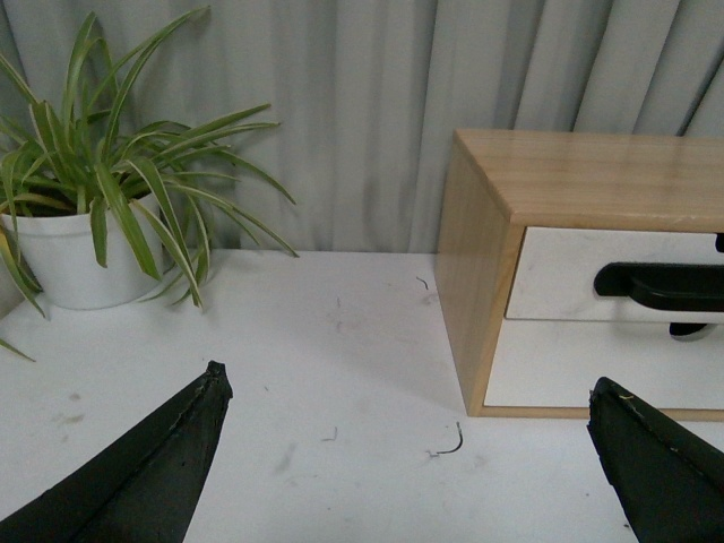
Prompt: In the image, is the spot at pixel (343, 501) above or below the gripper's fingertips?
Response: Below.

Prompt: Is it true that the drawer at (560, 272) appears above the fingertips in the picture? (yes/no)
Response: Yes.

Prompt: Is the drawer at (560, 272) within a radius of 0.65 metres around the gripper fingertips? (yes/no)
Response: Yes.

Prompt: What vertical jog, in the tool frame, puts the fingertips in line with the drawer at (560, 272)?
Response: Down 0.095 metres.

